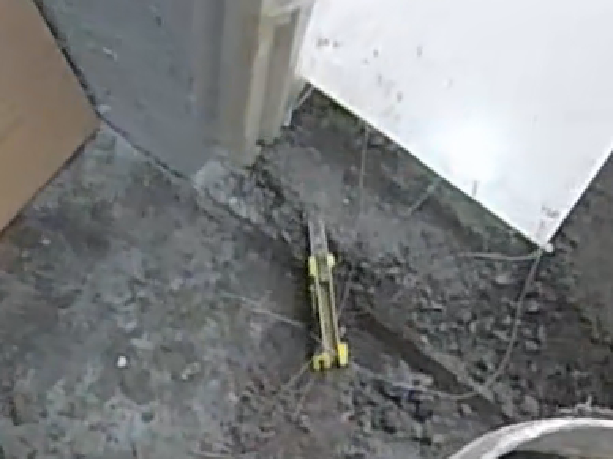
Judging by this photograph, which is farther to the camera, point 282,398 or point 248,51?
point 282,398

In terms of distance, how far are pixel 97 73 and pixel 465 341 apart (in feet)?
1.61

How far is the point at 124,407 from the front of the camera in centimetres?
100.3

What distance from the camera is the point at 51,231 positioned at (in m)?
1.03

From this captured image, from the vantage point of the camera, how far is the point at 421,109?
40.49 inches

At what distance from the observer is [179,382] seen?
40.10 inches

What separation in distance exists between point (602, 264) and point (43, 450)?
62.6 centimetres

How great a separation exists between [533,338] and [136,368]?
0.43m

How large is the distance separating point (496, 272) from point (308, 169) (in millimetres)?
230

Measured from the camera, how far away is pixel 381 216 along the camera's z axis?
1020 millimetres

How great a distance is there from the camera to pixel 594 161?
3.410 feet

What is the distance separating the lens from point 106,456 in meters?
0.99

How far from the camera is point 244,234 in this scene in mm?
1065

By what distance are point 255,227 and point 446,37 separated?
306 millimetres

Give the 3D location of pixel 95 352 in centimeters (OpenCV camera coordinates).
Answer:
(-23.7, 13.9, 101.3)

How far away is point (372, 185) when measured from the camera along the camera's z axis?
1.02 m

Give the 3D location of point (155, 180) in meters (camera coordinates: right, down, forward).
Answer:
(-0.178, -0.058, 1.067)

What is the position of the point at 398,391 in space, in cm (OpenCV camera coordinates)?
(10.1, 18.1, 103.2)

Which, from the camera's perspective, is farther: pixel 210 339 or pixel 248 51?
pixel 210 339

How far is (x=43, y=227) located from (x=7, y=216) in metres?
0.04
